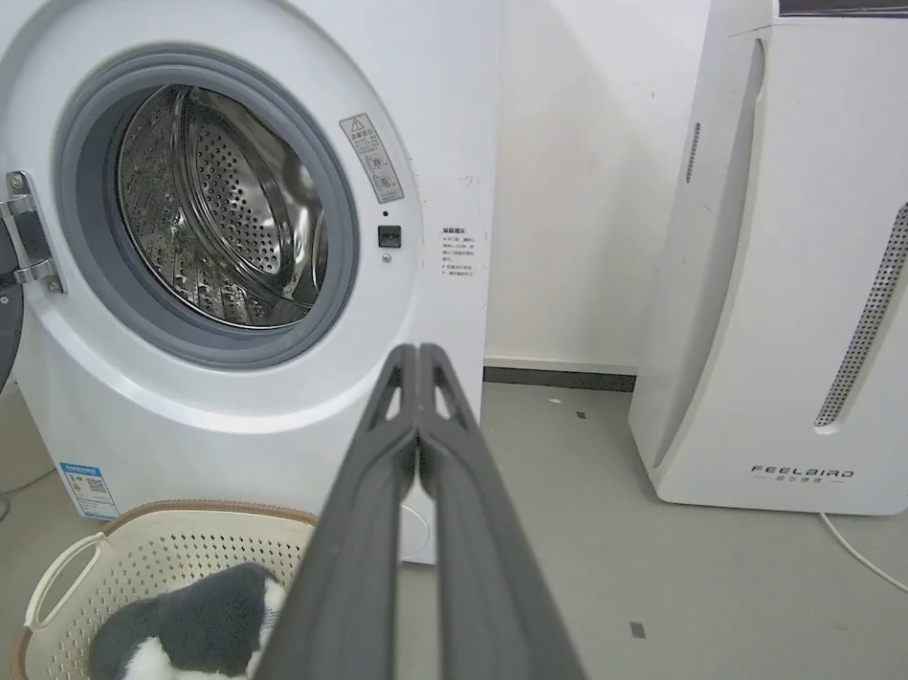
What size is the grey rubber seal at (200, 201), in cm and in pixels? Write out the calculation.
Physical size ≈ 33.5 cm
Endpoints: (112, 64), (299, 353)
Size in the image = √((299 − 112)² + (353 − 64)²) = 344 px
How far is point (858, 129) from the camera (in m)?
0.467
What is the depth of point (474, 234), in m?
0.429
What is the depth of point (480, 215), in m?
0.420
